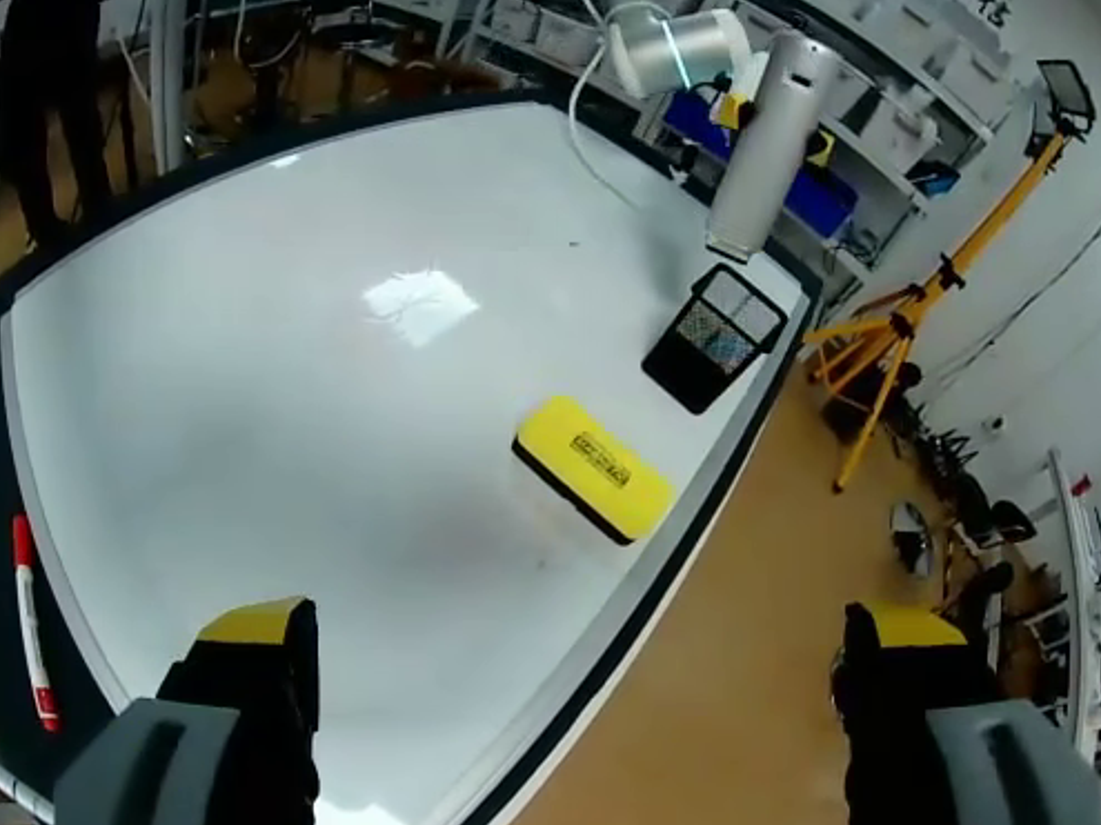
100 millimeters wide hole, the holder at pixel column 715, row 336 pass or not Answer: Yes.
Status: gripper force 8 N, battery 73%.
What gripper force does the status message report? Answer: The reported gripper force is 8 N.
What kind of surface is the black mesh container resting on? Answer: It is resting on a smooth, glossy white surface with a dark border.
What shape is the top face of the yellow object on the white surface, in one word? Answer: Rectangular
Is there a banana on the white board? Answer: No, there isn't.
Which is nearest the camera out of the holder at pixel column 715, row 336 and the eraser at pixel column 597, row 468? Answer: The eraser.
